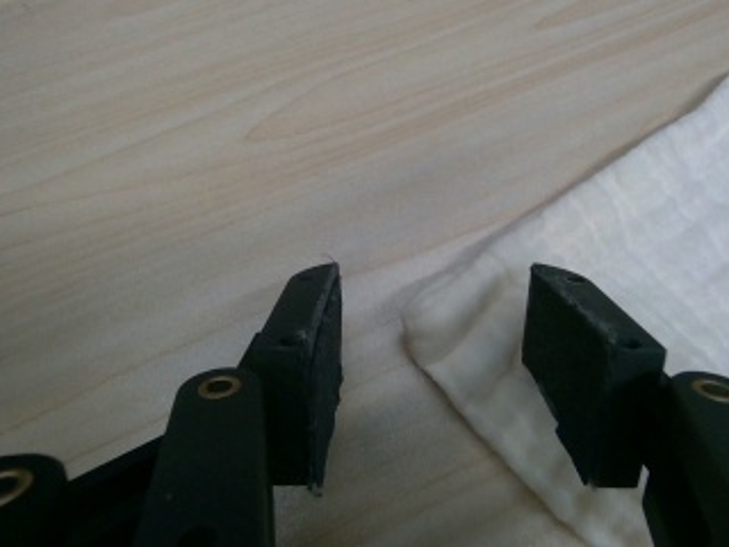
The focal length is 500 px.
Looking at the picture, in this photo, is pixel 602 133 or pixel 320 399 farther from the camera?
pixel 602 133

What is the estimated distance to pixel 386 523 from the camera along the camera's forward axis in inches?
3.92

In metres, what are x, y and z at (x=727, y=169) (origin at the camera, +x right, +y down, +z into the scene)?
(0.103, -0.029, 0.133)

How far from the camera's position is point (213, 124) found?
14.4 cm

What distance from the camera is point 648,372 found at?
6.8cm

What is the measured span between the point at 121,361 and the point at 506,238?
0.097 m

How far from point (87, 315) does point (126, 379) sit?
2.0 cm

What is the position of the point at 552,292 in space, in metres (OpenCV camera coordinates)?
(0.033, 0.003, 0.085)

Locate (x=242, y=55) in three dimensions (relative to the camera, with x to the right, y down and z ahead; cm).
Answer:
(-3.8, -6.8, 15.6)

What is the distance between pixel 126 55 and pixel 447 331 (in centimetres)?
13.0

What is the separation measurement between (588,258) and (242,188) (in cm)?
9.3

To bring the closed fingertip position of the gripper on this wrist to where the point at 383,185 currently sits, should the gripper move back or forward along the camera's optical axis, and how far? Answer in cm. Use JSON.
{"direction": "forward", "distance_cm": 2.1}

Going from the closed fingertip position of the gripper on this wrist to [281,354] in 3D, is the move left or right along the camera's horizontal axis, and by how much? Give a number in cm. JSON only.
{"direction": "left", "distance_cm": 2.8}

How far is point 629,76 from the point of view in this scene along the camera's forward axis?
14.9 cm

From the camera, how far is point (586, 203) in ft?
0.426

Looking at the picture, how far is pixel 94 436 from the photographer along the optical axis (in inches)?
4.29

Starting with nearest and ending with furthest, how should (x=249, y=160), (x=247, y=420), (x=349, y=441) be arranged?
(x=247, y=420), (x=349, y=441), (x=249, y=160)

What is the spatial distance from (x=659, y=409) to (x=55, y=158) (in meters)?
0.155

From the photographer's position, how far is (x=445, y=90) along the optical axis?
14.8 cm

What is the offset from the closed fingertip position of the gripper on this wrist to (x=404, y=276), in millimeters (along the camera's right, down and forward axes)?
(-6, -7, 10)

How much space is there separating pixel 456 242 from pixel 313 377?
6.5 centimetres

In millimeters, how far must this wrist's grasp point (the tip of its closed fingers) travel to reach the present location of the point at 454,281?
12

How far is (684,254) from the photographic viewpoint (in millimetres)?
123

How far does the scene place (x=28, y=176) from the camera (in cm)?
13.8

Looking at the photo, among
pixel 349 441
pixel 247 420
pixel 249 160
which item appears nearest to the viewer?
pixel 247 420

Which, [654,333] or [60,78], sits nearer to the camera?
[654,333]

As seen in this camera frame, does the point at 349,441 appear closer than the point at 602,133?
Yes
